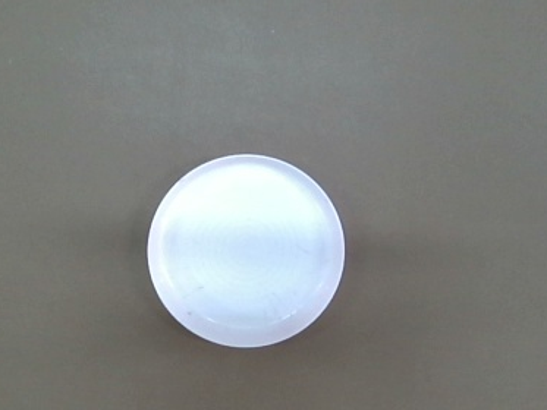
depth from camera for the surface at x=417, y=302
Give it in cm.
56.3 cm from the camera.

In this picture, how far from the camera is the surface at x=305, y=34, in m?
The surface at x=305, y=34 sits about 0.531 m away.

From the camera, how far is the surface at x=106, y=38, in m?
0.521 m from the camera.

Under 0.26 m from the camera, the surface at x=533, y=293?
no

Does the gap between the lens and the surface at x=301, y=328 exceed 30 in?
no

